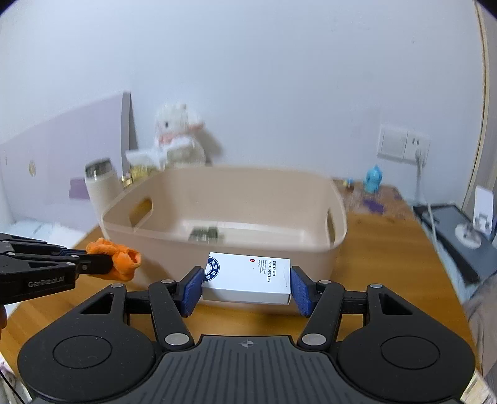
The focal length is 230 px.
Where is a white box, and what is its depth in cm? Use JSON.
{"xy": [248, 277], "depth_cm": 13.3}
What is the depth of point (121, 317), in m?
0.06
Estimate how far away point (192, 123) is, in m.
0.56
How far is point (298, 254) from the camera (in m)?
0.20
